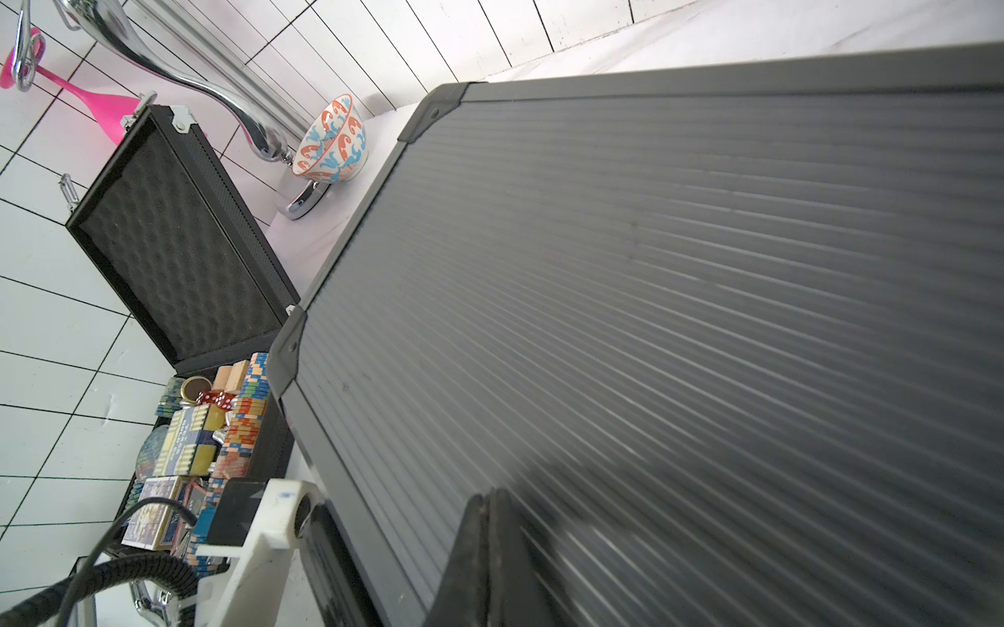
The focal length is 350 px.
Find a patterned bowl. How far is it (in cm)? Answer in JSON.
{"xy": [332, 153], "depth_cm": 46.8}
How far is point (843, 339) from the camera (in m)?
0.08
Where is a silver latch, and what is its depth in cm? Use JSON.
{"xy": [183, 120], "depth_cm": 31.1}
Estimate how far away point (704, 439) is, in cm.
8.5
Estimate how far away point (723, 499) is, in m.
0.08
